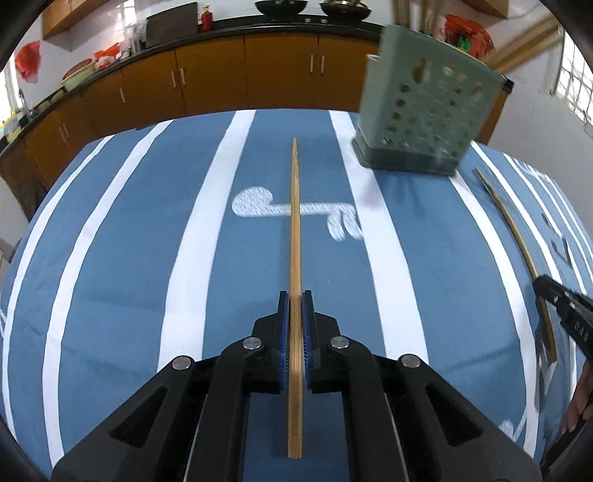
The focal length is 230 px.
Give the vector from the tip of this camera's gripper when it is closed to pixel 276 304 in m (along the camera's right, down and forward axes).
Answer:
(-0.011, 0.003, 0.001)

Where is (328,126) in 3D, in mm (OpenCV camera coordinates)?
(42, -146, 266)

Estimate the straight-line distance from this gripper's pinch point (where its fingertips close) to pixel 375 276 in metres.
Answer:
0.056

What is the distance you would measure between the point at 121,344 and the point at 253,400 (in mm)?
93

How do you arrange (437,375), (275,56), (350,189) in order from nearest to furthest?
(437,375) → (350,189) → (275,56)

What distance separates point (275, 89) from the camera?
108.5 centimetres

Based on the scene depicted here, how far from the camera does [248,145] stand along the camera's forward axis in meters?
0.233

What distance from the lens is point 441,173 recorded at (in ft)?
0.720

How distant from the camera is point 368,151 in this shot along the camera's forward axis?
206 millimetres

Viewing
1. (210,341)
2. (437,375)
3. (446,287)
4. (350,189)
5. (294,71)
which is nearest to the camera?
(437,375)

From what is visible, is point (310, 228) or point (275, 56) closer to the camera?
point (310, 228)

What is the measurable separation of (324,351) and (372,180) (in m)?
0.175

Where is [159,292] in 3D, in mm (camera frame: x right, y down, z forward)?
(-90, 34, 130)

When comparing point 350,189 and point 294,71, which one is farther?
point 294,71

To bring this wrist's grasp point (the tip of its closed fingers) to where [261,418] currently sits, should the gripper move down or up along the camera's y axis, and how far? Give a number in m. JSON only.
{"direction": "down", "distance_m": 0.057}

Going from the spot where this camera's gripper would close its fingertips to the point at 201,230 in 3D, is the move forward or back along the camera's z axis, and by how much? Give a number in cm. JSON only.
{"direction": "forward", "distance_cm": 3.1}

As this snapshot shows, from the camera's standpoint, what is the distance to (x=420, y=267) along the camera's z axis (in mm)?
149

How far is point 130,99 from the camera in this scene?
36.39 inches

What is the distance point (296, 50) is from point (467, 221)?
1223mm

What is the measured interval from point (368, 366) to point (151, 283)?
14.2cm

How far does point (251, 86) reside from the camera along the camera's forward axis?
1051 mm

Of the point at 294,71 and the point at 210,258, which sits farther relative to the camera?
the point at 294,71

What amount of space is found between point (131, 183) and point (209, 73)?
1.167 meters

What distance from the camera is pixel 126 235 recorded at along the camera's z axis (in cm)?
15.6

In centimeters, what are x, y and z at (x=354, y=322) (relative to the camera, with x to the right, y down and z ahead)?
(3.4, 4.8, 12.6)

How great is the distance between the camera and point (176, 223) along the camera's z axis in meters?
0.165

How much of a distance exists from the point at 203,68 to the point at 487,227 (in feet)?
4.491
